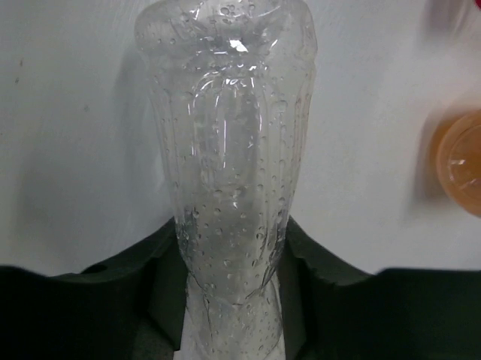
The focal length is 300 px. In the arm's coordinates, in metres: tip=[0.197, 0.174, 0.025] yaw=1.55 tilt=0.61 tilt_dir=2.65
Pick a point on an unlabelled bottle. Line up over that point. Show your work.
Unlabelled bottle: pixel (229, 187)
Where the gripper would land: (235, 215)
Offset right in the picture ≈ -0.011 m
Offset up in the picture ≈ 0.028 m
Picture right, in the arm's axes = (cos(yaw), sin(yaw)) = (cos(1.55), sin(1.55)) = (0.021, 1.000)
Picture up, in the arm's axes = (-sin(yaw), cos(yaw)) = (-1.000, 0.021)
Move = offset right × picture right + offset up × picture up = -0.011 × (0.021, 1.000) + 0.028 × (-1.000, 0.021) = (-0.028, -0.010) m
Target = tip + move = (0.197, 0.174) + (-0.028, -0.010) = (0.169, 0.164) m
Length of the move = √((-0.028)² + (-0.010)²) = 0.030 m
Already lined up (within 0.02 m)? 0.030 ≥ 0.02, so no
